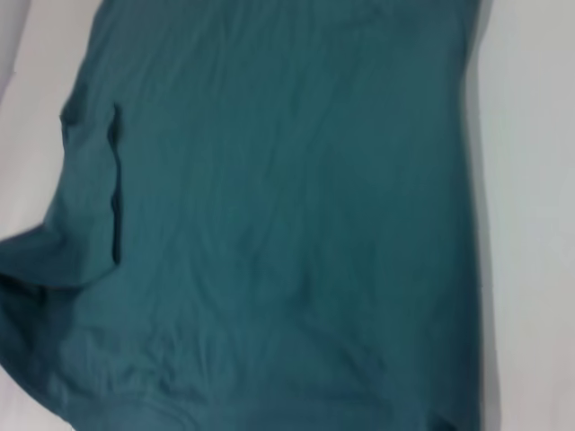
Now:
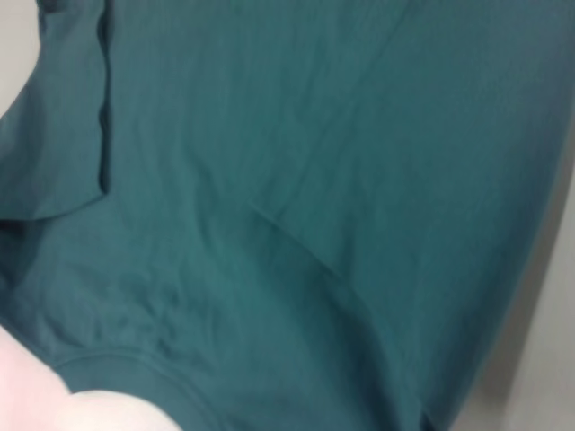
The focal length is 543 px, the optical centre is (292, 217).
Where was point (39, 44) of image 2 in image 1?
[64, 151]
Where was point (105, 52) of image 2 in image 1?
[116, 153]
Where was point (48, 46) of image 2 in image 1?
[69, 152]
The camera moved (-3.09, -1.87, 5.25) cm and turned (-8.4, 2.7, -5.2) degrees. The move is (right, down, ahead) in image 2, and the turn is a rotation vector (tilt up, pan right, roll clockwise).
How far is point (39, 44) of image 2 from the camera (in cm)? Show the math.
Match in image 1: (64, 151)
Lens distortion: small
With the camera's turn undone = (64, 151) rotated by (8.4, -2.7, 5.2) degrees = (36, 43)
Parallax in x = 36 − 39 = -3 px, too small to triangulate
Estimated depth ≈ 55.2 cm
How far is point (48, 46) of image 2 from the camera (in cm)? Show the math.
Match in image 1: (69, 152)
Lens distortion: small
With the camera's turn undone = (69, 152) rotated by (8.4, -2.7, 5.2) degrees = (42, 44)
Parallax in x = 42 − 48 = -6 px, too small to triangulate
Estimated depth ≈ 52.8 cm
